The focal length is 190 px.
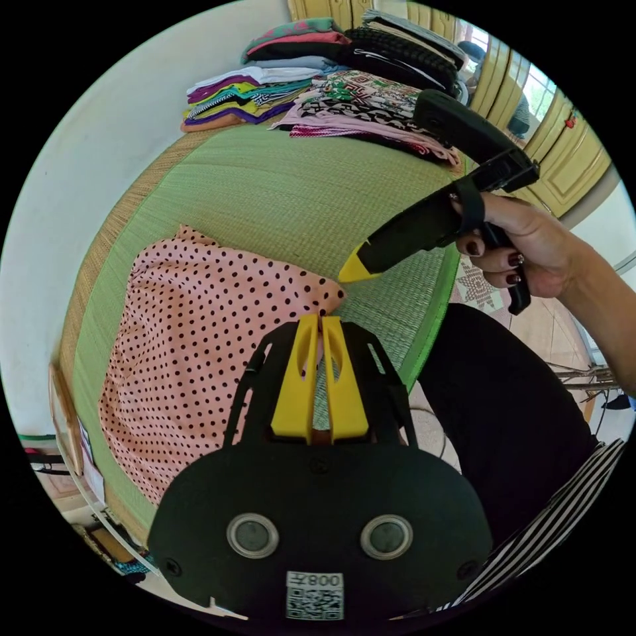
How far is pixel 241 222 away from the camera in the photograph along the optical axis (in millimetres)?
187

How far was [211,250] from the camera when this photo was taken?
17.7 cm

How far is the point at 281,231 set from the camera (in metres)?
0.178

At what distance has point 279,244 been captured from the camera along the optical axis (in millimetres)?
178

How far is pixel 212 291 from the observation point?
0.584 feet

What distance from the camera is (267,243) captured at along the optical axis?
0.588 feet
